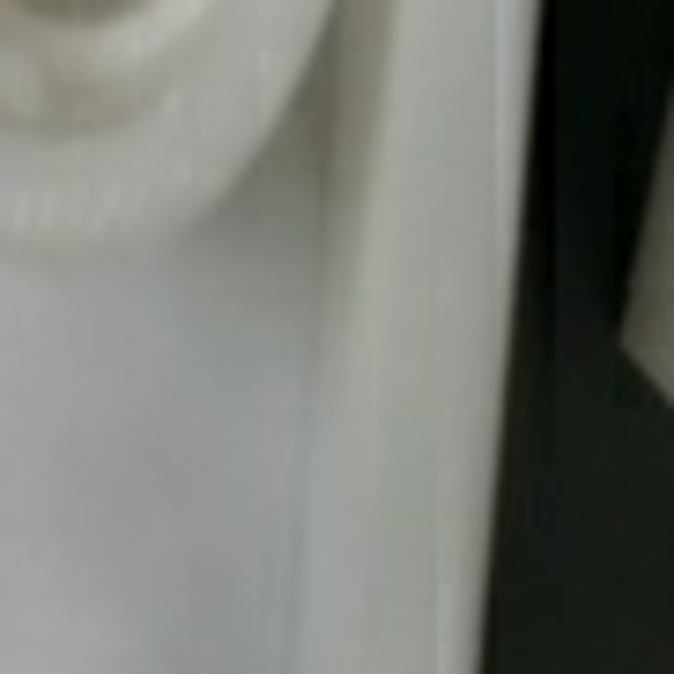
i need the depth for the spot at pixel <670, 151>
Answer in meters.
~0.107 meters
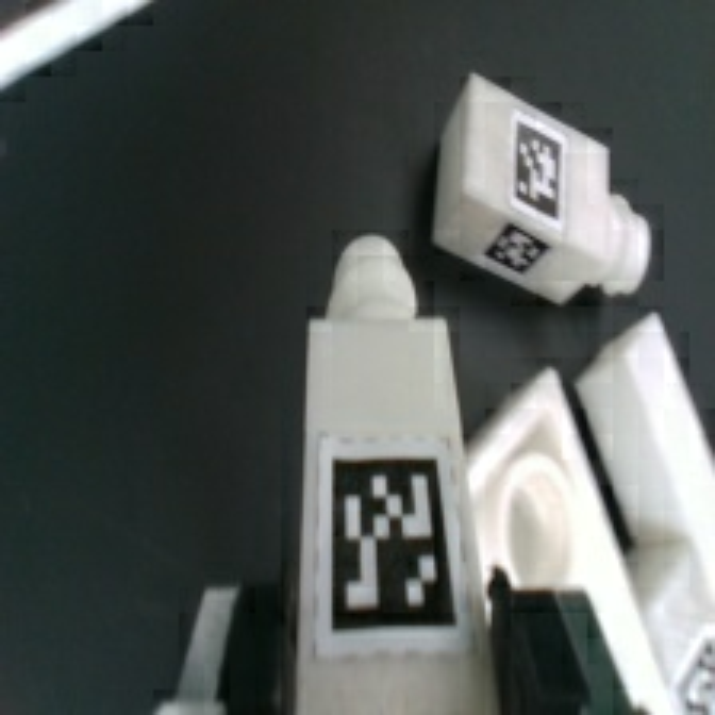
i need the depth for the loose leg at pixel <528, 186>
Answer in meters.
~0.198 meters
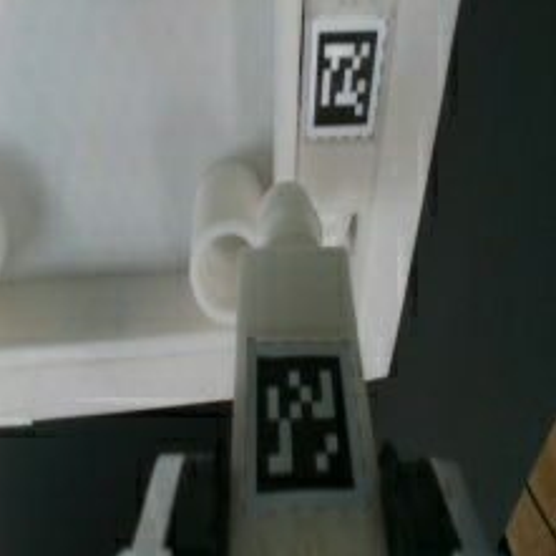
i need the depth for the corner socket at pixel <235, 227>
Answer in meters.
~0.160 meters
